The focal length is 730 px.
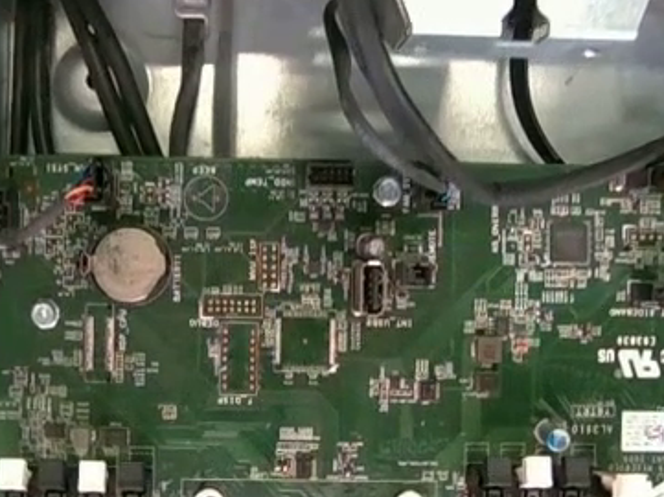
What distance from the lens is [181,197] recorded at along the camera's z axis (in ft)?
0.659

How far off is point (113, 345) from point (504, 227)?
114 millimetres

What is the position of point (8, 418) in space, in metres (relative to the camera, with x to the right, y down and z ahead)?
(-0.089, 0.047, 0.193)

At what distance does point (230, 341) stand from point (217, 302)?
11 mm

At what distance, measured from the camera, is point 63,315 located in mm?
196

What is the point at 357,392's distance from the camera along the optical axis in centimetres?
20.4

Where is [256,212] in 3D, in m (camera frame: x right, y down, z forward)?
(-0.021, -0.010, 0.203)

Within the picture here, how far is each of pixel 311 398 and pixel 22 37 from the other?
5.32 inches

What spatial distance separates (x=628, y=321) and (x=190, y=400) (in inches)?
4.93

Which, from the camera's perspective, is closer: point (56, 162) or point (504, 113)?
point (56, 162)

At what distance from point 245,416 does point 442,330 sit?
0.060 meters

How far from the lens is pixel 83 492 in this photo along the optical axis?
185 mm

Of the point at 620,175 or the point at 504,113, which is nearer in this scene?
the point at 620,175

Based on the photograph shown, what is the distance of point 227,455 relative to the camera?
0.199 metres

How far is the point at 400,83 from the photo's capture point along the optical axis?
14.7 centimetres

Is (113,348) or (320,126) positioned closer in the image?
(113,348)

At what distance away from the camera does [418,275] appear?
203 millimetres

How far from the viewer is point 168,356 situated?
0.651ft

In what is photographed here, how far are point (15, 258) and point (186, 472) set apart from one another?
76 mm

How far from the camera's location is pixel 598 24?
129mm

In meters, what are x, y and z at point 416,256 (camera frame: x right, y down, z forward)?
(0.023, 0.002, 0.208)
